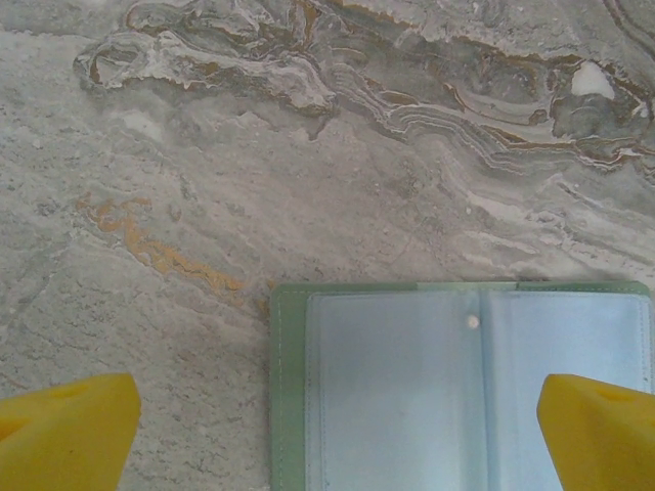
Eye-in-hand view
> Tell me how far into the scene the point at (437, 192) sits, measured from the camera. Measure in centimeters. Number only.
17.1
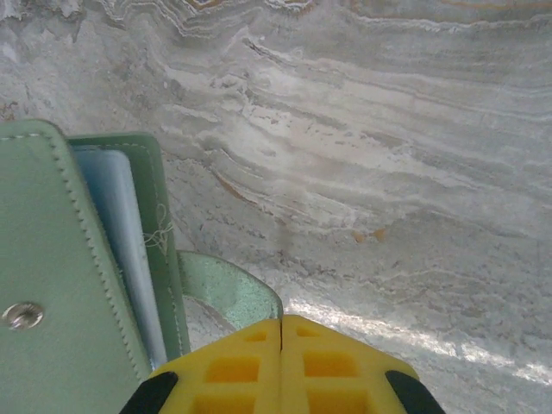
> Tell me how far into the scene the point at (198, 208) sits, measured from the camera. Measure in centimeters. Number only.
15.4
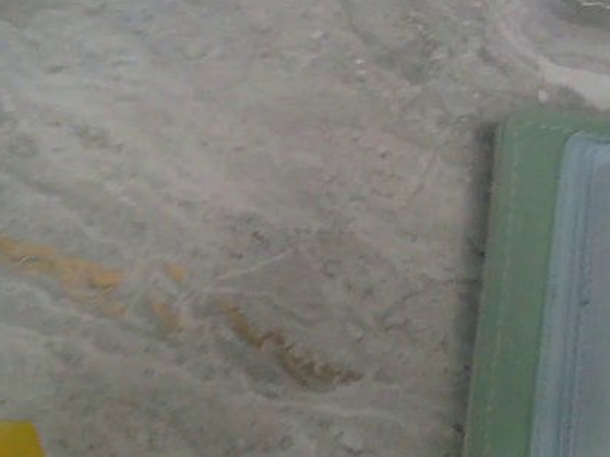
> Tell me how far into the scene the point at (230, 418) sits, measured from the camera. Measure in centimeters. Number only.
12.5
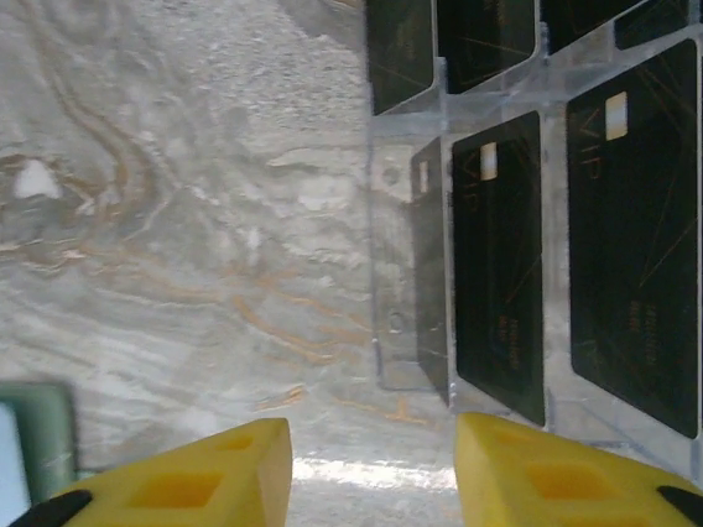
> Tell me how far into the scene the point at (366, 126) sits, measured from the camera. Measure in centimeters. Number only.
20.1
